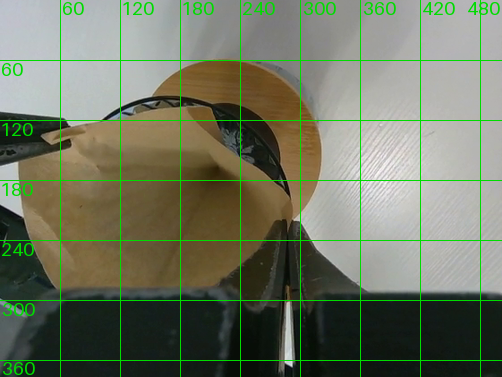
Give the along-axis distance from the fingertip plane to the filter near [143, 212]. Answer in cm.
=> 1.8
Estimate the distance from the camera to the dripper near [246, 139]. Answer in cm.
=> 18.5
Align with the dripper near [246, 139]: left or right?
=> left
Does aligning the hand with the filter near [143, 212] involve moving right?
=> no
